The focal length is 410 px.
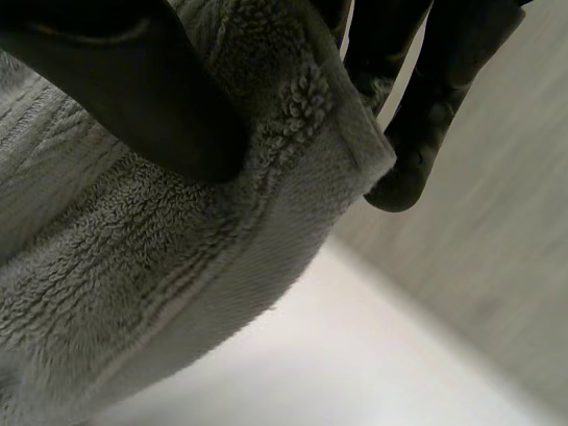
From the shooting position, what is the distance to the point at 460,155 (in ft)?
1.955

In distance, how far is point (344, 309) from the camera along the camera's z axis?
54.7 centimetres

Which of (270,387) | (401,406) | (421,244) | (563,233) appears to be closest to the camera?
(270,387)

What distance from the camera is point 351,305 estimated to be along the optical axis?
56.5cm

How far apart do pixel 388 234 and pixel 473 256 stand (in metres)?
0.127

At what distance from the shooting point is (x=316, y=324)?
48.4cm

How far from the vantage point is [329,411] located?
37.5 centimetres

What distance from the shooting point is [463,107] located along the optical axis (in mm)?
591

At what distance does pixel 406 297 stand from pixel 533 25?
40.8 centimetres

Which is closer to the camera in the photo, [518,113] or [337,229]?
[518,113]

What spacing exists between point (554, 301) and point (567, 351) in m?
0.063

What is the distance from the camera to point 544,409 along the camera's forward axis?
0.549m

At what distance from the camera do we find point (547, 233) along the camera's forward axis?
540mm

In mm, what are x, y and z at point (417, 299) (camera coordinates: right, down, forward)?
(204, 133, 638)

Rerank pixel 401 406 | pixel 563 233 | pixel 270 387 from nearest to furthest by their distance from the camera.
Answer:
pixel 270 387
pixel 401 406
pixel 563 233

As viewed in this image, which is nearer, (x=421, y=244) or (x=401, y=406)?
(x=401, y=406)

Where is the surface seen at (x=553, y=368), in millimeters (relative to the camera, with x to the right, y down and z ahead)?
(348, 200, 542)

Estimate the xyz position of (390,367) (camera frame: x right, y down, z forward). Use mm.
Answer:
(123, 179, 482)

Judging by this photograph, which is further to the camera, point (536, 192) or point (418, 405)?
point (536, 192)

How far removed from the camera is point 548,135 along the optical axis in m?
0.534

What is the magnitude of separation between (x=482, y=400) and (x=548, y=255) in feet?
0.664

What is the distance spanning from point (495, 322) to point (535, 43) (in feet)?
1.221

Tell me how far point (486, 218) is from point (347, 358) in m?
0.288
